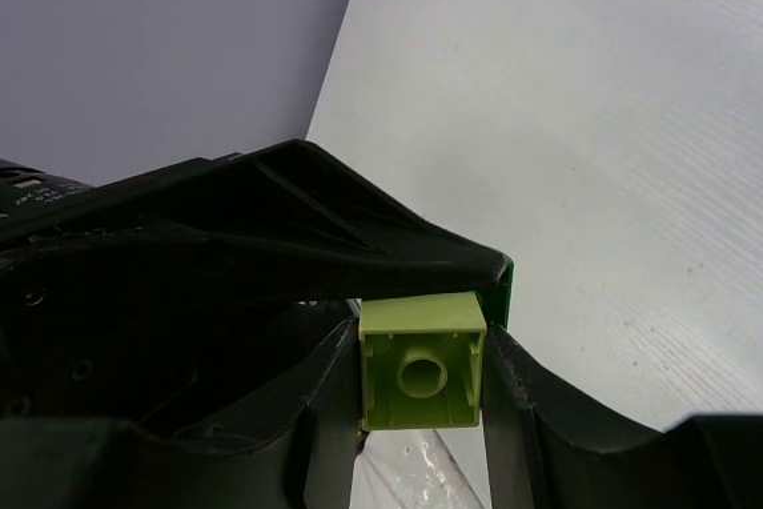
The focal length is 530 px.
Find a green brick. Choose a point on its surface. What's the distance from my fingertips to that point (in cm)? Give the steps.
Where the fingertips would meet: pixel (421, 332), depth: about 14.9 cm
Green brick: pixel (421, 341), depth: about 13.4 cm
Ahead = object depth - fingertip depth = 13.4 - 14.9 = -1.5 cm
Right of the fingertips: about 0.0 cm
Down from the fingertips: about 0.0 cm
Straight-line distance = sqrt(ahead^2 + right^2 + down^2) = sqrt((-1.5)^2 + 0.0^2 + 0.0^2) = 1.5 cm
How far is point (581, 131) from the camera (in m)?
0.364
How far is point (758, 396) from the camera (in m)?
0.275
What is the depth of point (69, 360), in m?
0.116
